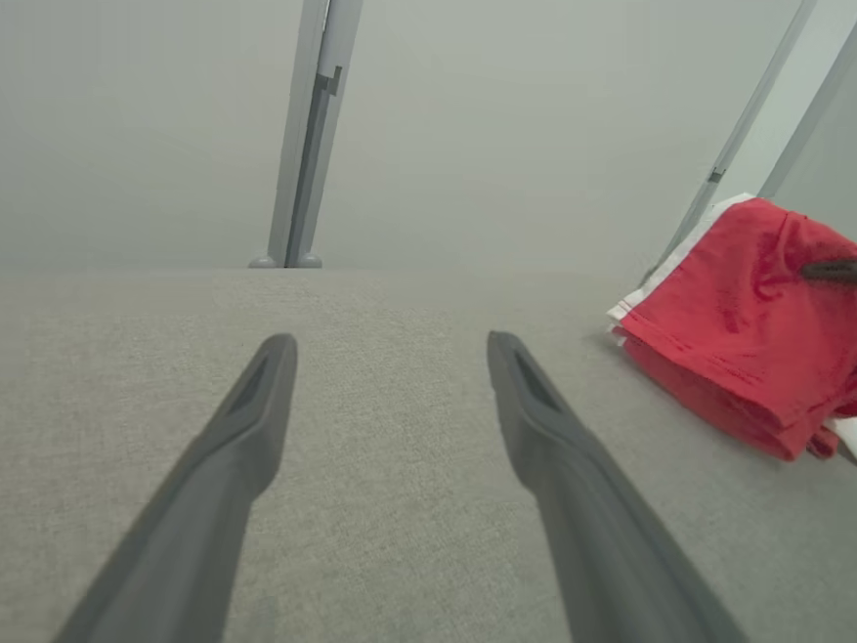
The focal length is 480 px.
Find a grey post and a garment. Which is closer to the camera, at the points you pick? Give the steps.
Grey post: pixel (313, 107), depth ≈ 61.8 cm
Garment: pixel (751, 340), depth ≈ 33.4 cm
Compare the depths: 33.4 < 61.8
Closer to the camera: garment
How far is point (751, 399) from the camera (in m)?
0.306
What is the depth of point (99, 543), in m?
0.158
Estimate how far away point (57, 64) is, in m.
0.454
